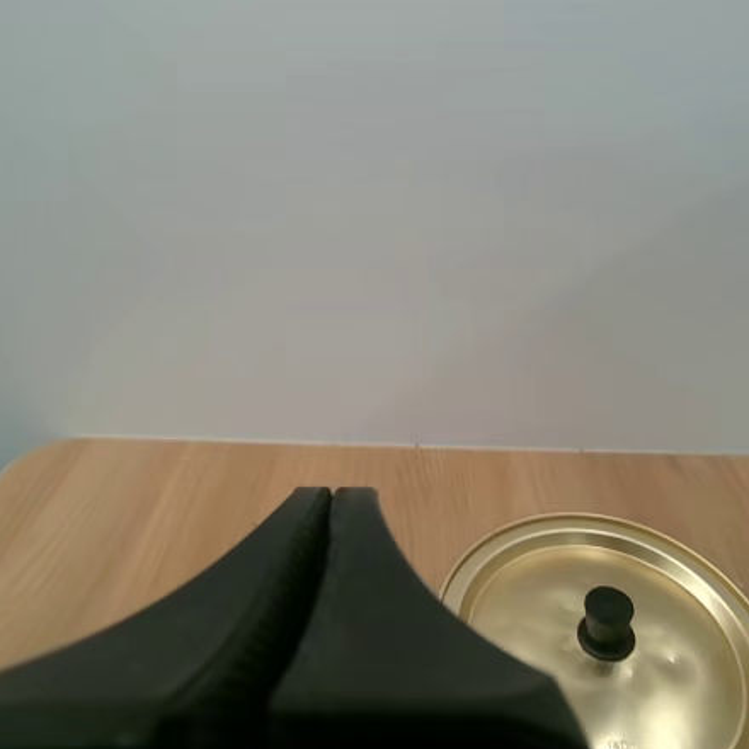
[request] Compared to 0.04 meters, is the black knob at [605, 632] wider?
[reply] no
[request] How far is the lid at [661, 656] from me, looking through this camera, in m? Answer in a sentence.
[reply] In camera coordinates, the lid at [661, 656] has a depth of 0.317 meters.
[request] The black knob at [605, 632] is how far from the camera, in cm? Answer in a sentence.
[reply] Seen from the camera, the black knob at [605, 632] lies at a depth of 31.1 centimeters.
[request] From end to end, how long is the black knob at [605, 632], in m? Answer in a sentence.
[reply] At full length, the black knob at [605, 632] measures close to 0.034 meters.
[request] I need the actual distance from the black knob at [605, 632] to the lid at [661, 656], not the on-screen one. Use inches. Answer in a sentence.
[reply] distance from the black knob at [605, 632] to the lid at [661, 656] is roughly 1.3 inches
